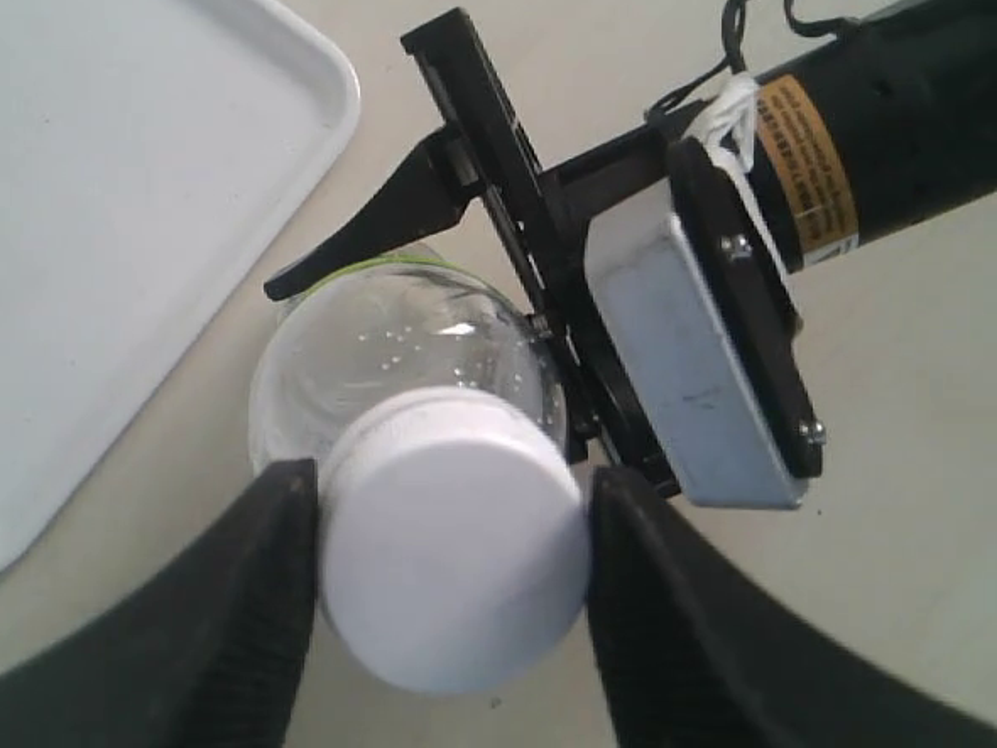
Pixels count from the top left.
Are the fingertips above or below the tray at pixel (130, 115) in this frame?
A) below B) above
A) below
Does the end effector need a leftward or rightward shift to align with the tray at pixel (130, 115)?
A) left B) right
A) left
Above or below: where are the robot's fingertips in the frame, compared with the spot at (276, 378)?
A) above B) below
B) below
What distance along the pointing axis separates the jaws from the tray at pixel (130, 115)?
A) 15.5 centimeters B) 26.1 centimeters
B) 26.1 centimeters
